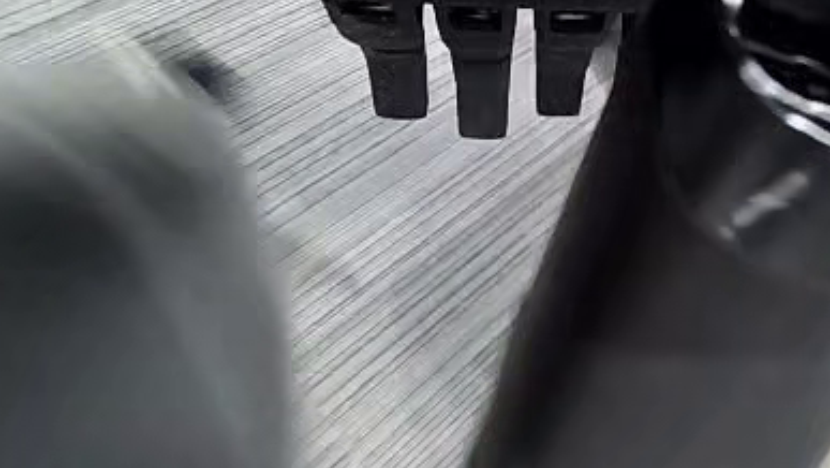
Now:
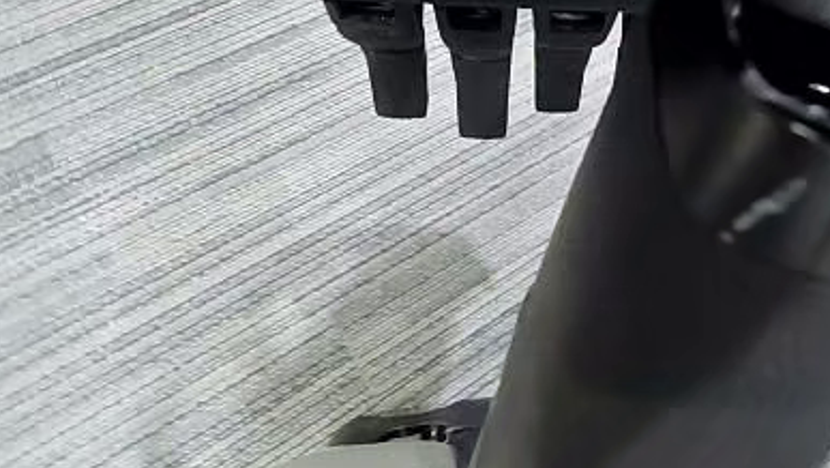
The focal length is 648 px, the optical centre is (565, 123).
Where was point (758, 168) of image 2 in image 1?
on the gripper
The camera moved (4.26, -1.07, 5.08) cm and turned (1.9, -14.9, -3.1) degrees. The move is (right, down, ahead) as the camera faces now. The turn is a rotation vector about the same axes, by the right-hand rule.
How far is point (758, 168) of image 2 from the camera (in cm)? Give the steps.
Match in image 1: it moves with the camera, so can't triangulate
Depth ≈ 7.4 cm
